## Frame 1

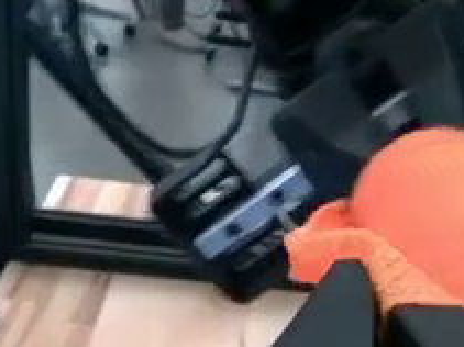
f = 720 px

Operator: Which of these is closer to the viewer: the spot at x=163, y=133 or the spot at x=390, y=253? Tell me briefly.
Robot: The spot at x=390, y=253 is closer to the camera.
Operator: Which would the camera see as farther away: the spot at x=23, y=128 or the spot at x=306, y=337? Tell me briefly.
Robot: That would be the spot at x=23, y=128.
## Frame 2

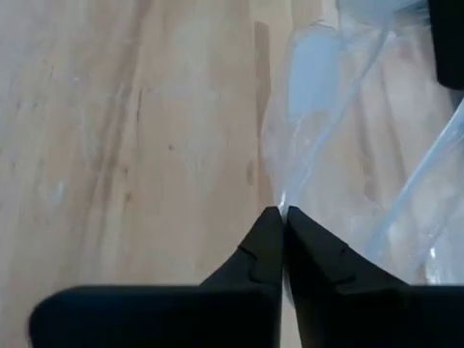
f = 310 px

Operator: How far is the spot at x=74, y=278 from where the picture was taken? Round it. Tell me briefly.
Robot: Approximately 0.16 m.
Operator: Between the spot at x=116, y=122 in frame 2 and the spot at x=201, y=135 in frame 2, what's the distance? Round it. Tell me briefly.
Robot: It comes to 0.05 m.
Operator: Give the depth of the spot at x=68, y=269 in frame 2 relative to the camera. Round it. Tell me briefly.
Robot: 0.16 m from the camera.
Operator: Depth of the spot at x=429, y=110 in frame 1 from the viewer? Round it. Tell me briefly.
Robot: Roughly 0.21 m.
